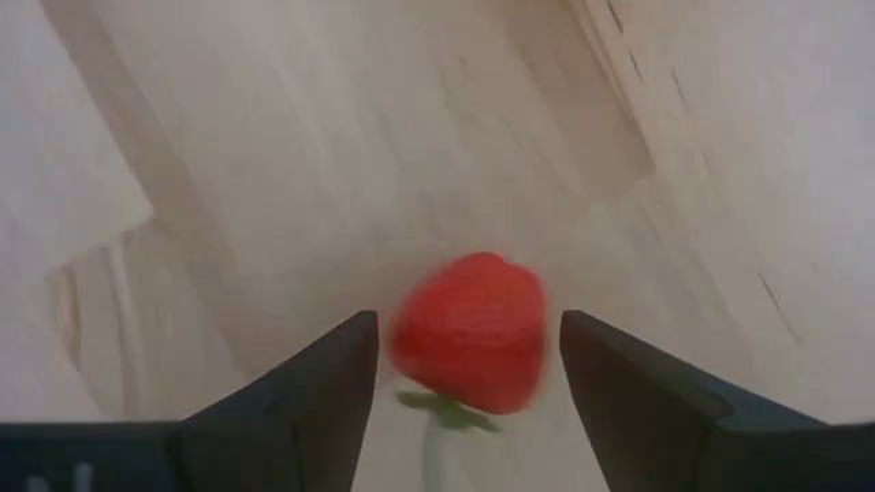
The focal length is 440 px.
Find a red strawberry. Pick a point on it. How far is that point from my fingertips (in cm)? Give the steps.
Where the fingertips would meet: at (476, 323), depth: about 10.9 cm
Red strawberry: at (468, 332), depth: about 10.7 cm
Ahead = object depth - fingertip depth = 10.7 - 10.9 = -0.2 cm
Right of the fingertips: about -0.2 cm
Down from the fingertips: about 0.2 cm
Total distance = sqrt(ahead^2 + right^2 + down^2) = sqrt((-0.2)^2 + (-0.2)^2 + 0.2^2) = 0.3 cm
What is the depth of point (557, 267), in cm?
13.4
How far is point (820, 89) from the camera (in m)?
0.128
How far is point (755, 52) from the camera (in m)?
0.127
